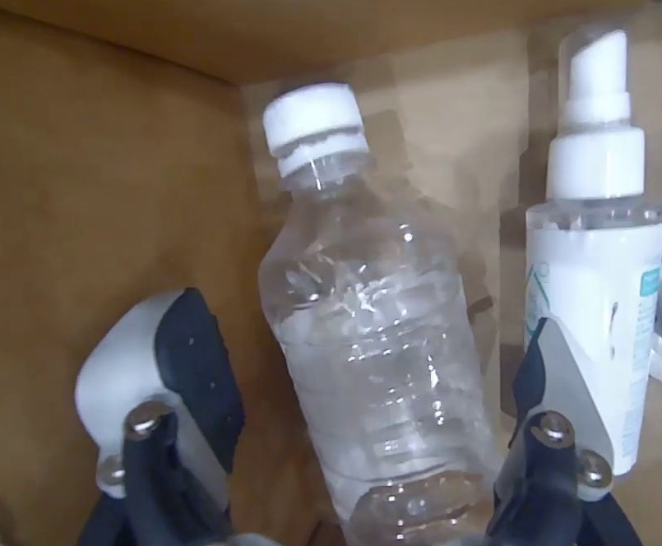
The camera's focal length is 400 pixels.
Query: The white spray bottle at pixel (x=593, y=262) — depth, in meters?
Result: approximately 0.11 m
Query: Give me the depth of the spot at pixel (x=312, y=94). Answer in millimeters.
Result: approximately 116 mm
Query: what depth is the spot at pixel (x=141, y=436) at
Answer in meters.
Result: approximately 0.07 m
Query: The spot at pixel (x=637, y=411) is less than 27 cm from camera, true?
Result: yes
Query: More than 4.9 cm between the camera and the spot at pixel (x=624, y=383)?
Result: yes
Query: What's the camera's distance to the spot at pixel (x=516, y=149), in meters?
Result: approximately 0.14 m
